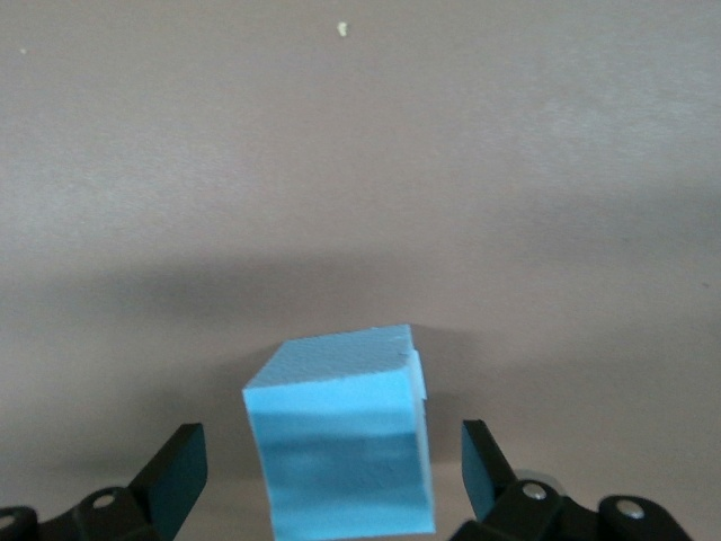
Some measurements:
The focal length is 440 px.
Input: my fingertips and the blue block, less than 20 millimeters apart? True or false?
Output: False
